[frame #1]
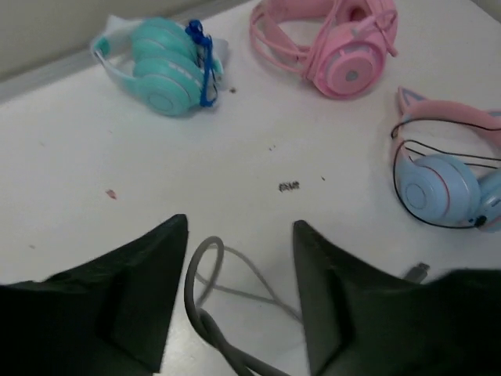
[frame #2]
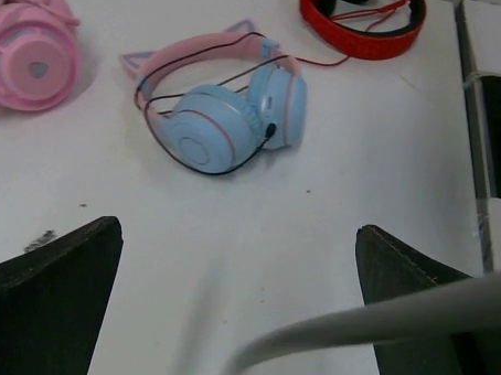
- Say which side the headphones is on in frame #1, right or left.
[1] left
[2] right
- [2] right
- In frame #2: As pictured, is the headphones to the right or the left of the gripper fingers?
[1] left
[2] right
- [1] left
